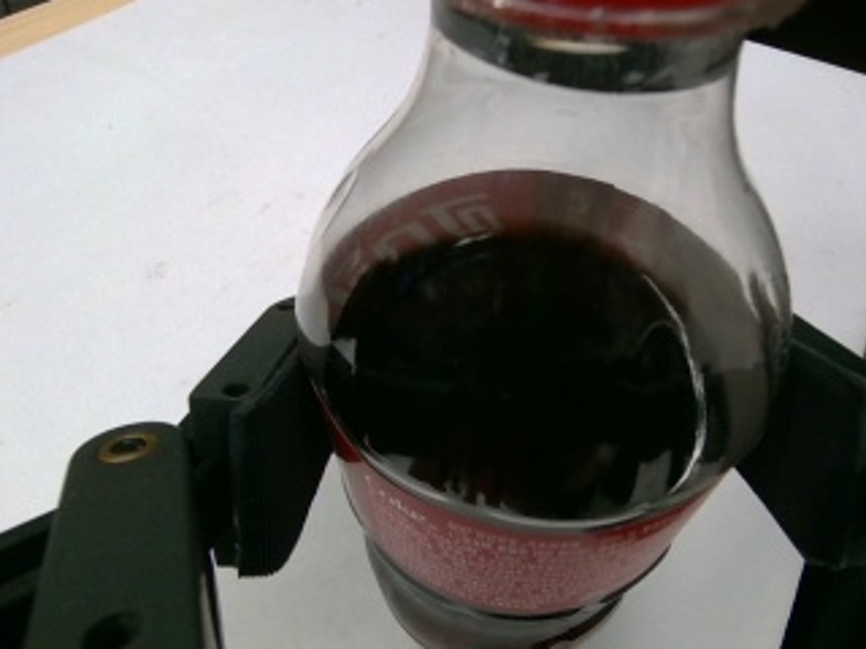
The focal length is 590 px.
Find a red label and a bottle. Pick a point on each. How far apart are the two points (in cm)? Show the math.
Red label: at (510, 569), depth ≈ 7.9 cm
Bottle: at (545, 296), depth ≈ 6.4 cm
Offset in the image plane ≈ 3.6 cm
Depth offset = 7.9 − 6.4 = 1.5 cm
Total distance = √(offset in the image plane² + depth offset²) = √(3.6² + 1.5²) = 3.9 cm
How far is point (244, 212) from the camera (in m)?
0.285
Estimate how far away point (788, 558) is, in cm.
19.6
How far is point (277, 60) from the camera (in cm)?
37.0
